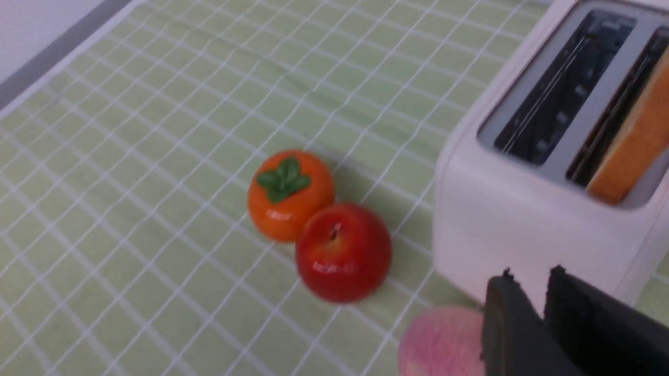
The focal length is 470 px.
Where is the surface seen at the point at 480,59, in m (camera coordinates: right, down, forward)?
(0.156, -0.159, 0.549)

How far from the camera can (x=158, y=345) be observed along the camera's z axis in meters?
0.433

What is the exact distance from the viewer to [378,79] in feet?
1.863

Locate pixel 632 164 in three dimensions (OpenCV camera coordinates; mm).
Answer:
(138, -15, 229)

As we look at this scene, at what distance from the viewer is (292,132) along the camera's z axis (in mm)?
550

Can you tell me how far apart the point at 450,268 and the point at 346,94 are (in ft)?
0.943

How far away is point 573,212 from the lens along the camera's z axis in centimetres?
24.4

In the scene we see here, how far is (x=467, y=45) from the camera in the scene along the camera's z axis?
22.31 inches

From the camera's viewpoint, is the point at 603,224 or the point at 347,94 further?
the point at 347,94

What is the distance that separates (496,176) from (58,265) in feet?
1.549

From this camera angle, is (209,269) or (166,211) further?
(166,211)

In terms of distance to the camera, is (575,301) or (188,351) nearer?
(575,301)

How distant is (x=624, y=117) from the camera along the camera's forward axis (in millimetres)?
287

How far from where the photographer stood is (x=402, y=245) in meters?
0.437

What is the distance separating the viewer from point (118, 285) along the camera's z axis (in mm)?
481

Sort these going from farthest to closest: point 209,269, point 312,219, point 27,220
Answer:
1. point 27,220
2. point 209,269
3. point 312,219

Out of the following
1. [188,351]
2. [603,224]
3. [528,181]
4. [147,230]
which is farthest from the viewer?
[147,230]

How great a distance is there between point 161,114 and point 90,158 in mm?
103

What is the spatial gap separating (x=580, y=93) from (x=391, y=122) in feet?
0.797

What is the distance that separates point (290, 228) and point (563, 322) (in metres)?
0.339

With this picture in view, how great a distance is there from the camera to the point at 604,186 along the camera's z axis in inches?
9.71

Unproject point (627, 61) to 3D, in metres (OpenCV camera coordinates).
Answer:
(0.179, -0.085, 0.301)

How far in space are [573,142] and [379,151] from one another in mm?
248
